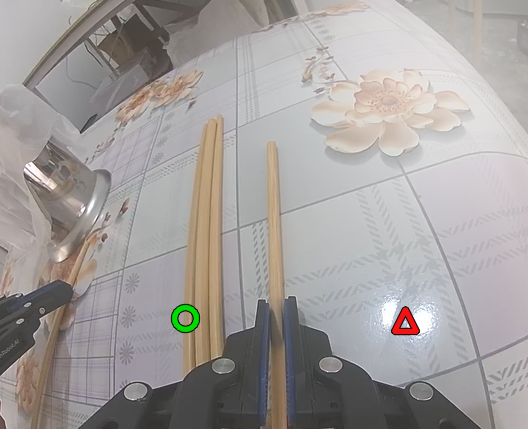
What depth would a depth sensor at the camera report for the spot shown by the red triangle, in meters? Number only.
0.100
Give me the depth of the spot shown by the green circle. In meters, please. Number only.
0.141
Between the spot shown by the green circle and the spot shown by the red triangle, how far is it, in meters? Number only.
0.108
